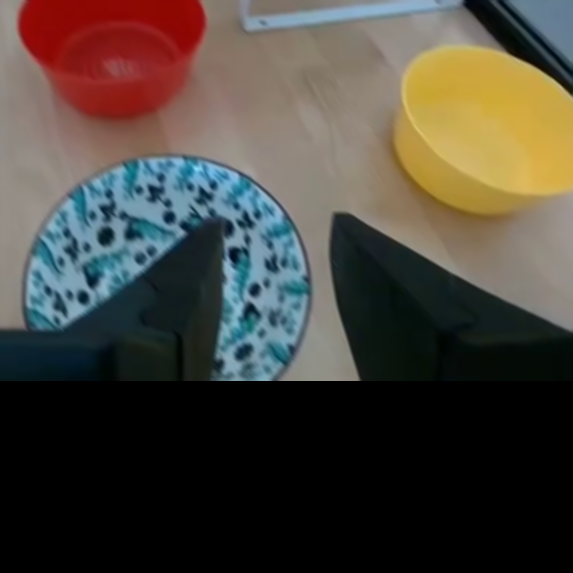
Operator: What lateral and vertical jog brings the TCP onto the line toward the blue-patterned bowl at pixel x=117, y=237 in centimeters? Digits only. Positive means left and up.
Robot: [6.7, -6.9]
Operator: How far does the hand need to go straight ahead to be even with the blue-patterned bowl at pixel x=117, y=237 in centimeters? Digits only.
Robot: 11.5
